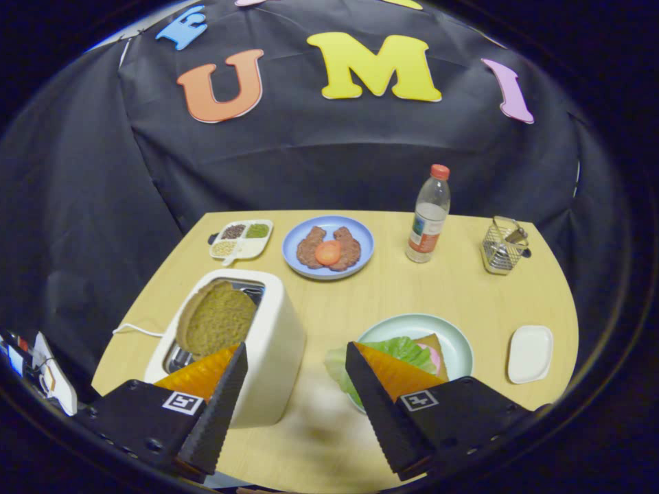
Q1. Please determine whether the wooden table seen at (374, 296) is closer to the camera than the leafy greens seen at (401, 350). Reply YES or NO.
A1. NO.

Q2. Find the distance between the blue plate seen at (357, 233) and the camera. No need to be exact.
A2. 54 centimeters.

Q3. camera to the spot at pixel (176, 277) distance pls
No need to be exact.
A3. 46 centimeters.

